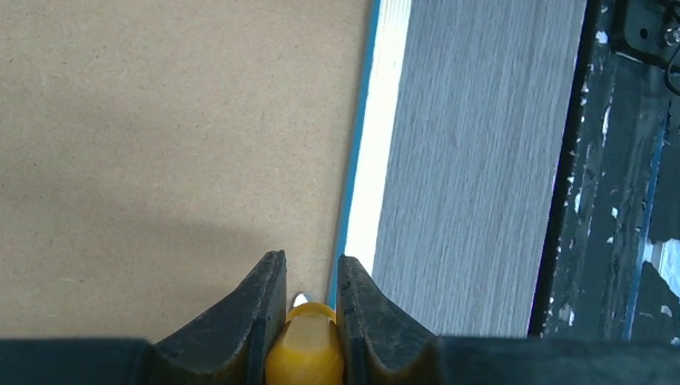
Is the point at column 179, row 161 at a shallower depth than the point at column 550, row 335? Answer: yep
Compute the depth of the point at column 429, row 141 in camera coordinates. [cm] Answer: 25 cm
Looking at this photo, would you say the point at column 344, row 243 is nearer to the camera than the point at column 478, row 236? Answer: yep
